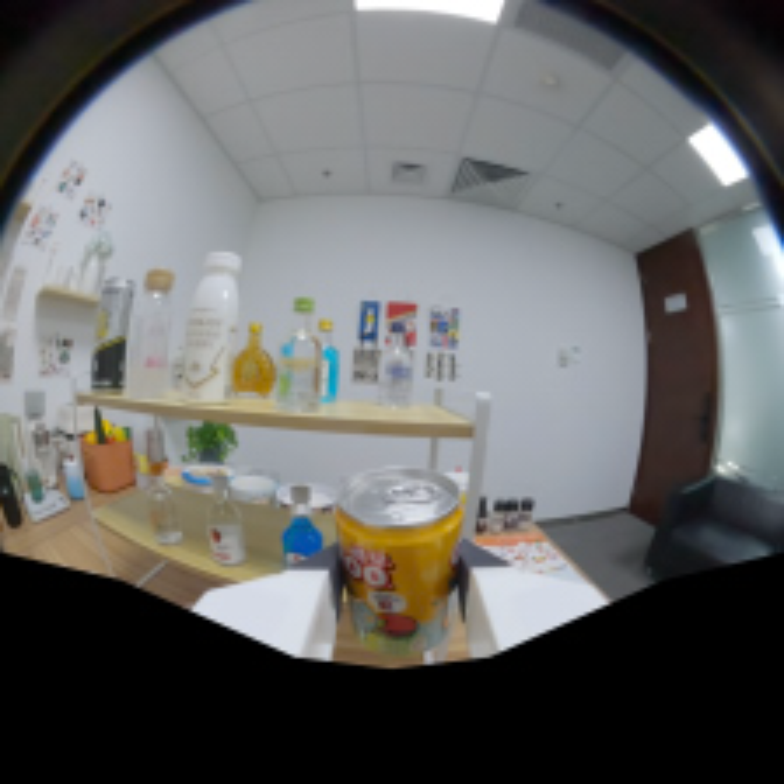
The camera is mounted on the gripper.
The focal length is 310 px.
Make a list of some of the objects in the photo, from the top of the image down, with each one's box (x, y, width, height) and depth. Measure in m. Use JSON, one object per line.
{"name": "white bottle", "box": [178, 252, 64, 150], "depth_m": 0.235}
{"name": "small clear glass bottle", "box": [126, 270, 49, 129], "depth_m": 0.244}
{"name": "small clear glass bottle", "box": [276, 298, 46, 115], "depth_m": 0.237}
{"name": "blue liquid bottle", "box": [318, 318, 22, 84], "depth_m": 0.345}
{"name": "small clear glass bottle", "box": [378, 322, 35, 88], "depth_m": 0.341}
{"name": "amber glass bottle", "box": [231, 322, 45, 77], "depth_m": 0.348}
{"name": "green potted plant", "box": [182, 420, 56, 42], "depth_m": 1.336}
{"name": "small clear glass bottle", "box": [147, 430, 35, 116], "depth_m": 0.242}
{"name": "small clear glass bottle", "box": [206, 472, 39, 95], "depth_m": 0.244}
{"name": "white bowl", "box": [231, 476, 45, 28], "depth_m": 0.657}
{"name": "white bowl", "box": [276, 483, 60, 28], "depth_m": 0.687}
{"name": "blue liquid bottle", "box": [284, 486, 38, 81], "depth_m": 0.245}
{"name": "small clear glass bottle", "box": [486, 500, 18, 36], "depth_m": 0.676}

